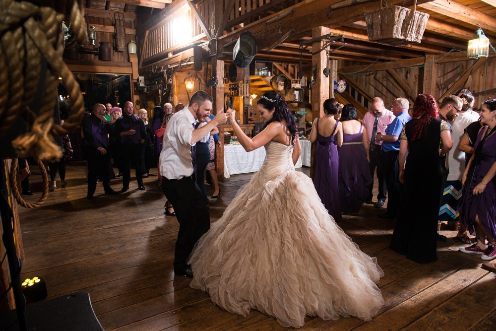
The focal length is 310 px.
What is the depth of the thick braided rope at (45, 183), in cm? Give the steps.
Edge pixels: (39, 161), (39, 205)
Physical size ≈ 17.2 cm
Size in pixels = 205 − 161 = 44 px
Depth = focal length × physical size ÷ size in pixels = 310 × 17.2 ÷ 44 = 121.2 cm
